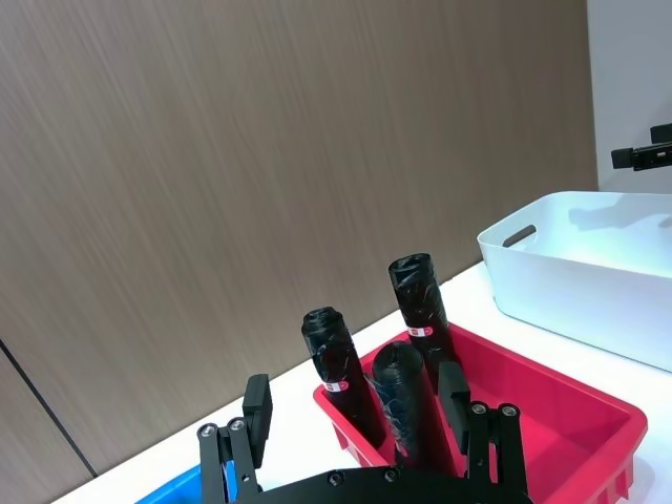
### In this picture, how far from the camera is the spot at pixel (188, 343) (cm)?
Maybe 54.0 centimeters.

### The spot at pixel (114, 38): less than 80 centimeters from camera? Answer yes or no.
yes

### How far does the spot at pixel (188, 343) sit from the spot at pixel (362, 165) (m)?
I'd say 0.344 meters.

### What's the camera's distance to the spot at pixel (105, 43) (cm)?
Around 44.1 centimeters.

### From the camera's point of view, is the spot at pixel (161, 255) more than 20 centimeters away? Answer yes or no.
yes

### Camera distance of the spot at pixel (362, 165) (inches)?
It's 23.8 inches away.

